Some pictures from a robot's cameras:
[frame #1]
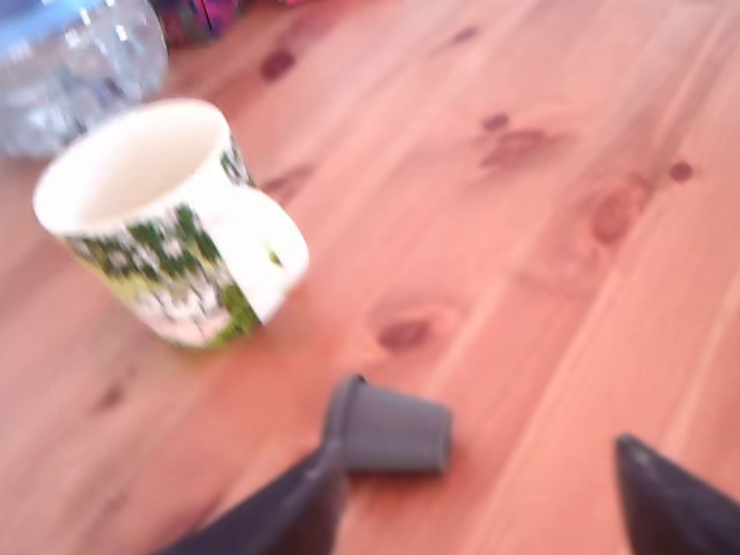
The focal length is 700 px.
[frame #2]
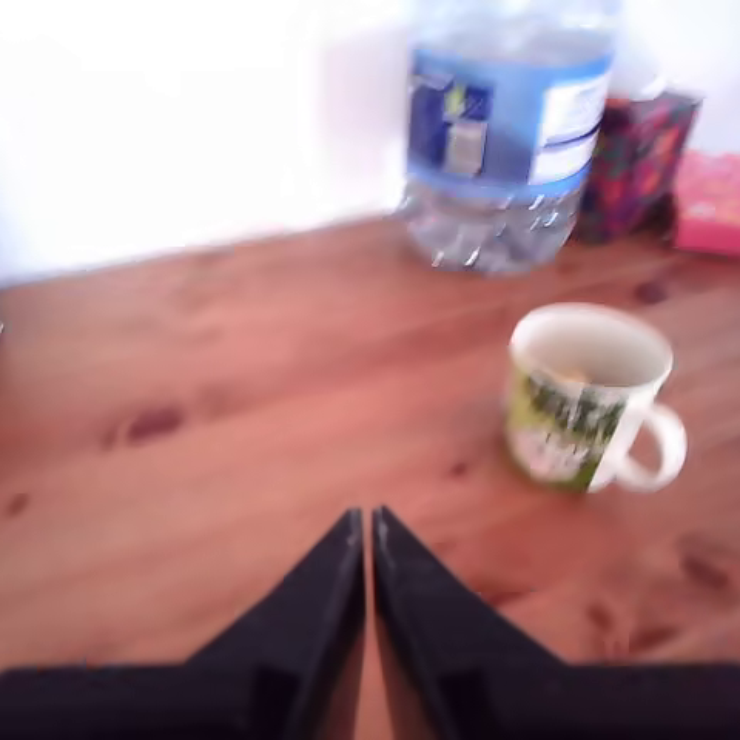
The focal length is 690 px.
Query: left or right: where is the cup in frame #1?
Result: Left
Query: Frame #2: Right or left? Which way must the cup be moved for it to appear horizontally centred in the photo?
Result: Left
